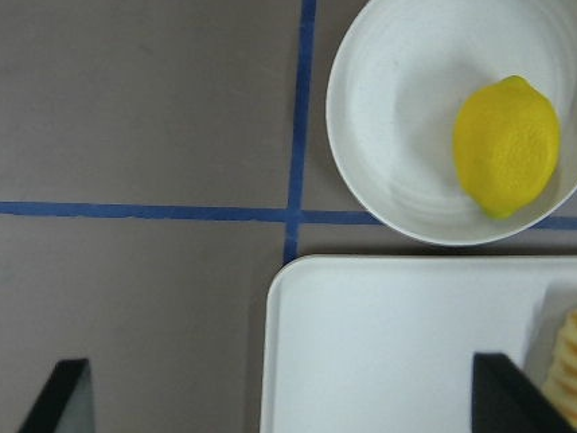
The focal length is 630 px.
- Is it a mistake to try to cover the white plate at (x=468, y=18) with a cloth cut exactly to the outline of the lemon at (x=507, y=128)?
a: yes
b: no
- a
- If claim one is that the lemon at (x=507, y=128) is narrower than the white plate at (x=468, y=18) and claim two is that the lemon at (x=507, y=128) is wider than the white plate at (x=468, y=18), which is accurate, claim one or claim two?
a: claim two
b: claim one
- b
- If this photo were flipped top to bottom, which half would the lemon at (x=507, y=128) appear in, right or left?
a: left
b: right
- b
